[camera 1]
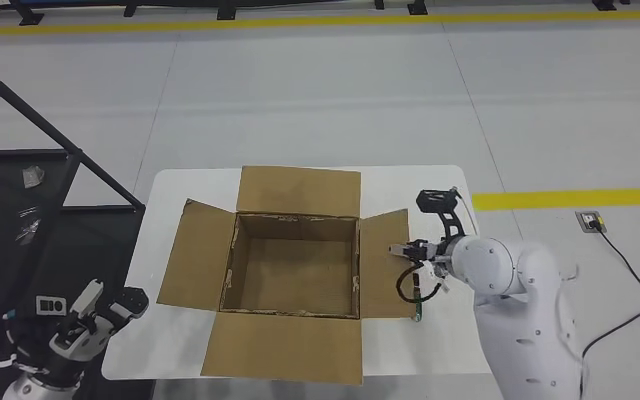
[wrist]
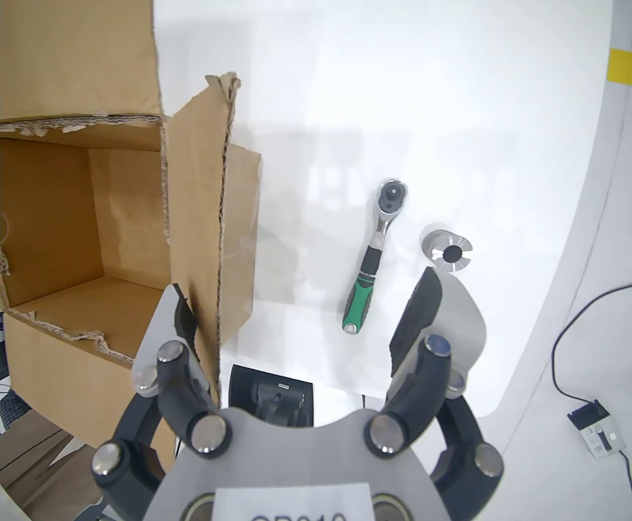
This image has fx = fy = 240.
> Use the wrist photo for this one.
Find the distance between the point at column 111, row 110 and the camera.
6.4 inches
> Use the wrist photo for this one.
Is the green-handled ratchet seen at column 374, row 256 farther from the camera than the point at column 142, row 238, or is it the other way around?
the point at column 142, row 238
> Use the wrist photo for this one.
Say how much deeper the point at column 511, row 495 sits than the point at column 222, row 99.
36.1 inches
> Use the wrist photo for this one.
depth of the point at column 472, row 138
9.7 inches
